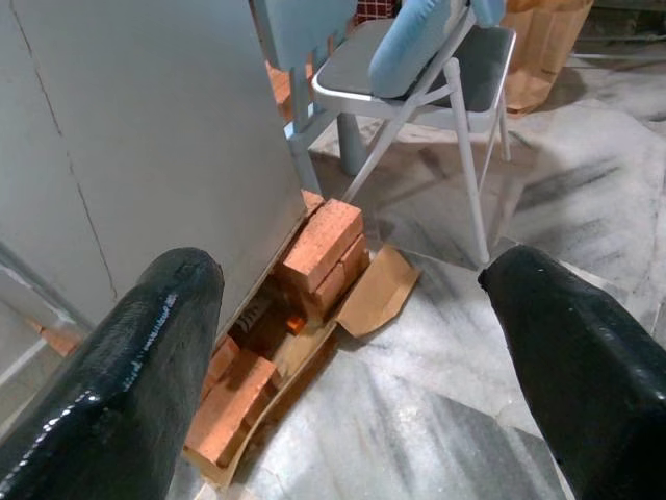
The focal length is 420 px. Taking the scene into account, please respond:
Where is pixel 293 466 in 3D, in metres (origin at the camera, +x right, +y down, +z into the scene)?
(-0.075, 0.423, 0.809)

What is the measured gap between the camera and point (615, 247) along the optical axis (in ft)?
3.339

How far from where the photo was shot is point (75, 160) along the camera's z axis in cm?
45.8

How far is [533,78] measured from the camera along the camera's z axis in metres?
1.343

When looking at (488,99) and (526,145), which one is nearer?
(488,99)

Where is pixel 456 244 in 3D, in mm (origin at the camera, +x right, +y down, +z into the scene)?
(318, -3, 1092)

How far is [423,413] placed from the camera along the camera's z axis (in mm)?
839

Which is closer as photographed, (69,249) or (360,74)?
(69,249)

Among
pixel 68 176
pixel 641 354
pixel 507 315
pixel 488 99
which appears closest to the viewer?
pixel 641 354

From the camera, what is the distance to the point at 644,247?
1.007 meters

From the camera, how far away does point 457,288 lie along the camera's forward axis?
1.008 m

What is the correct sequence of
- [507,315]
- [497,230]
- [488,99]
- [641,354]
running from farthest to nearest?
[497,230], [488,99], [507,315], [641,354]

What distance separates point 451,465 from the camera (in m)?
0.776

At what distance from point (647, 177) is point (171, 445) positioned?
1415mm

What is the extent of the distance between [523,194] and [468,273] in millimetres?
326

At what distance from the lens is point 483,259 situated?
1.027 meters

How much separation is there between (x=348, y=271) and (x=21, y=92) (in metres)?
0.692

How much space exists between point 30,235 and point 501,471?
812 millimetres

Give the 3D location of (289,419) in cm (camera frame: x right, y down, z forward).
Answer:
(-8.9, 35.6, 86.5)

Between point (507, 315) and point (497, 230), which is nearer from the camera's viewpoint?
point (507, 315)

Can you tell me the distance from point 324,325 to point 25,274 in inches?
24.57

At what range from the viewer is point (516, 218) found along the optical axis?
44.14 inches

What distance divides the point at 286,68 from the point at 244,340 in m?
0.602
